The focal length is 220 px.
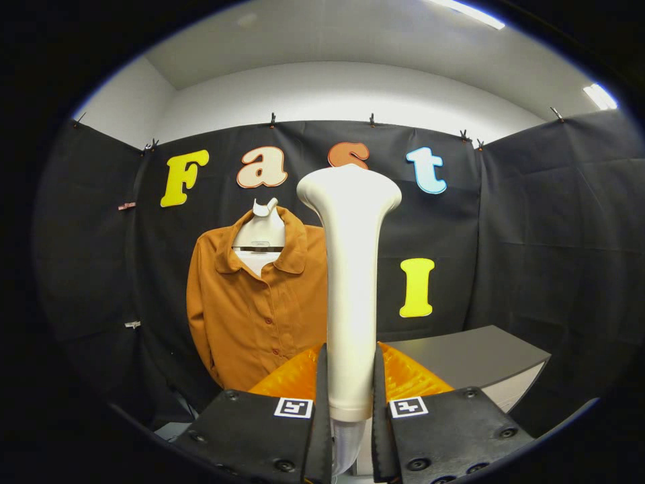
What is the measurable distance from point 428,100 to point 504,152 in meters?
0.610

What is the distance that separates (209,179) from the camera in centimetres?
91.7

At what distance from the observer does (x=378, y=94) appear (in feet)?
3.267

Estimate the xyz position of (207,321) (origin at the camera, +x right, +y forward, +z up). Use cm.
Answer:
(-29.6, 46.2, -21.9)

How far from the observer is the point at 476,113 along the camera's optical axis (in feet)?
3.189

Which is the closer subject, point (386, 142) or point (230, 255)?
point (230, 255)

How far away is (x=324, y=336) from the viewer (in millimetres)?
463

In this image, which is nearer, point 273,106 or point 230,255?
point 230,255

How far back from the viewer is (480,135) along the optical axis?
0.952 meters

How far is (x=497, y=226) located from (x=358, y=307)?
3.548 ft

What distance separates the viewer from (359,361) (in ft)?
0.347

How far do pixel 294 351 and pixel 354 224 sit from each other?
18.01 inches

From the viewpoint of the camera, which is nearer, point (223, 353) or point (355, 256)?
point (355, 256)

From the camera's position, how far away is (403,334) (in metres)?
0.878

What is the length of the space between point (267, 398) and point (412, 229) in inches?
37.51

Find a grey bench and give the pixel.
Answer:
(475, 356)

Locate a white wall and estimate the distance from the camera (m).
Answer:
(349, 90), 1.000 m

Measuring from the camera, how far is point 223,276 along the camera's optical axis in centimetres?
49.1

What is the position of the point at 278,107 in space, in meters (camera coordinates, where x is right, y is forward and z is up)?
(-0.278, 0.991, 0.858)
